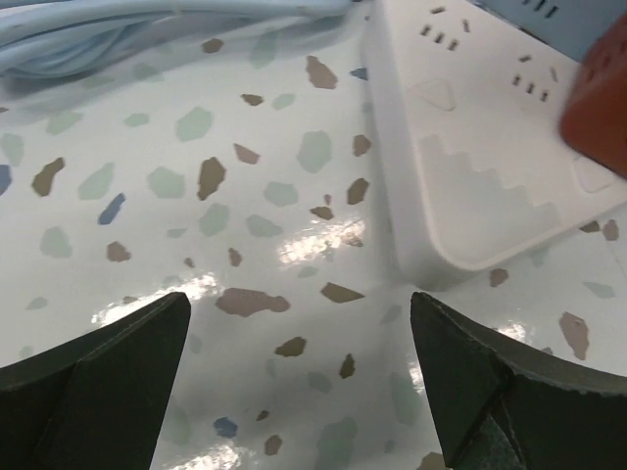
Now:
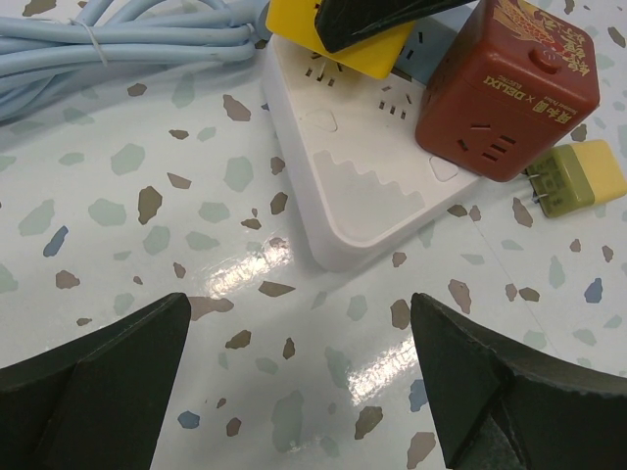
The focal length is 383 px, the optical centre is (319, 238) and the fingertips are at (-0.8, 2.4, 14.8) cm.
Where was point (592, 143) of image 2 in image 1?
out of view
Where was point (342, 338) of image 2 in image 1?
[413, 365]
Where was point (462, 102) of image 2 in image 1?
out of view
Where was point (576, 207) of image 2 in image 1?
out of view
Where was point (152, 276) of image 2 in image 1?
[205, 260]
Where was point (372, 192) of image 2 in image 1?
[491, 196]
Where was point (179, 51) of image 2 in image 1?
[261, 2]
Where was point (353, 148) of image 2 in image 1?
[472, 135]
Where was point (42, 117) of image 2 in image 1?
[114, 71]
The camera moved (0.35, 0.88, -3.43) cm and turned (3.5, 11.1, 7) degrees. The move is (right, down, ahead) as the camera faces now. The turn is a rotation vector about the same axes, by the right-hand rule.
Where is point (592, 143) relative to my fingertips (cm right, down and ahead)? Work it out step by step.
Same point in image 1: out of view, so can't triangulate
Depth ≈ 23.7 cm
Right of the camera ≈ 17.1 cm
Down from the camera ≈ -6.0 cm
From the fingertips = (right, down, depth) − fingertips = (17.1, -6.0, 23.7) − (-0.8, 2.4, 14.8) = (17.9, -8.4, 8.9) cm
Would the fingertips close on that exact spot? no
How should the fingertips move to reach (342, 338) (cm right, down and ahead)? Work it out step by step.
Same point in image 1: (413, 365)
Lens distortion: small
Corrected for the turn = (413, 365) rotated by (-3.5, -11.1, -7) degrees = (354, 379)
Parallax in y = 379 − 338 = 41 px
Pixels from centre = 379 − 238 = 141 px
Depth = (focal length × move down − pixels from centre × move ahead) ÷ parallax = (383 × 0.88 − 141 × (-3.43)) ÷ 41 = (337.04 − (-483.63)) ÷ 41 = 820.67 ÷ 41 = 20.0 cm
Right of the camera = (x − centre x) × depth ÷ focal length = (342 − 319) × 20.0 ÷ 383 = 1.2 cm
Down from the camera = (y − centre y) × depth ÷ focal length = (338 − 238) × 20.0 ÷ 383 = 5.2 cm
From the fingertips = (right, down, depth) − fingertips = (1.2, 5.2, 20.0) − (-0.8, 2.4, 14.8) = (2.0, 2.8, 5.2) cm
Would the fingertips close on that exact spot? no
